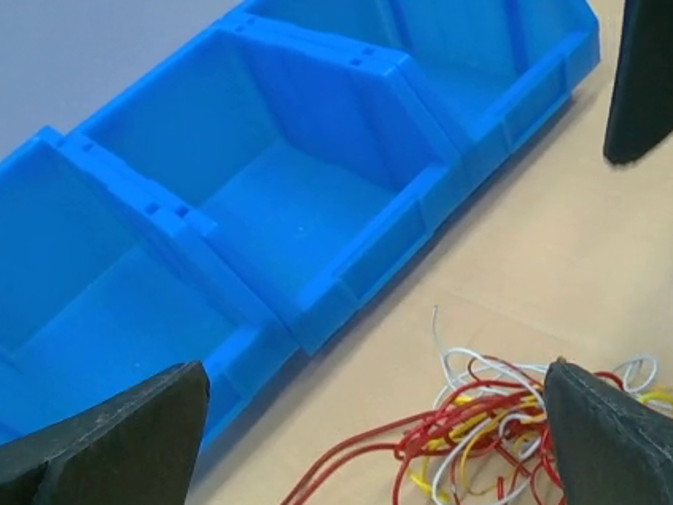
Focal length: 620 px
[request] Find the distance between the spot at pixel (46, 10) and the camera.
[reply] 547 millimetres
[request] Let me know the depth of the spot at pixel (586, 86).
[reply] 475 millimetres
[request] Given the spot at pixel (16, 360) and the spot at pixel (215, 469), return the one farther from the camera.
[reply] The spot at pixel (16, 360)
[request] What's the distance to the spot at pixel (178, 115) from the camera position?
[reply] 506 millimetres
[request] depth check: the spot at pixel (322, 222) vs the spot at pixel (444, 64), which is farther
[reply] The spot at pixel (444, 64)
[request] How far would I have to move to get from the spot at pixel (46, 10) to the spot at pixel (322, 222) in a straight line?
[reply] 292 millimetres
